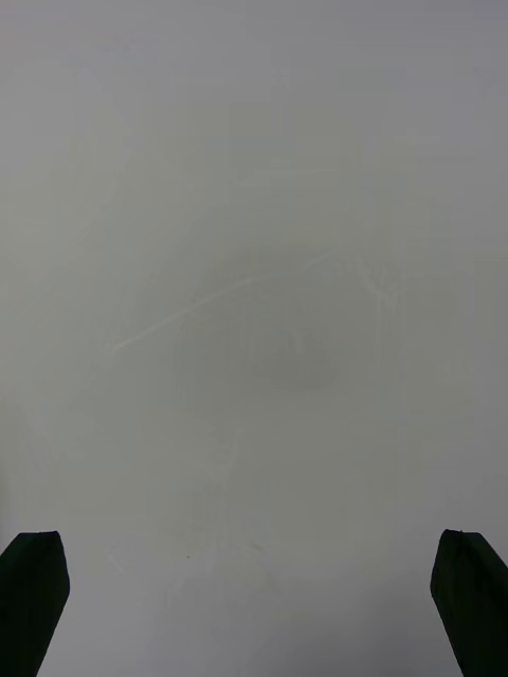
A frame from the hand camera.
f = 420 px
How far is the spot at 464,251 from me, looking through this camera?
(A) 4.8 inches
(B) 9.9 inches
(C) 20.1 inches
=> B
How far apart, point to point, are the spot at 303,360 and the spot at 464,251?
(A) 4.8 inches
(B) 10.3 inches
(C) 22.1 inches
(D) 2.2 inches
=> A
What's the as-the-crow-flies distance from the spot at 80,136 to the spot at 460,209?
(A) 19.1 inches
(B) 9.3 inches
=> B
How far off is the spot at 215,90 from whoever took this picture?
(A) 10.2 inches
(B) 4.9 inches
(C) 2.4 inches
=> A
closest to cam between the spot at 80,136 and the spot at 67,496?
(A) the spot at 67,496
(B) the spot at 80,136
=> A
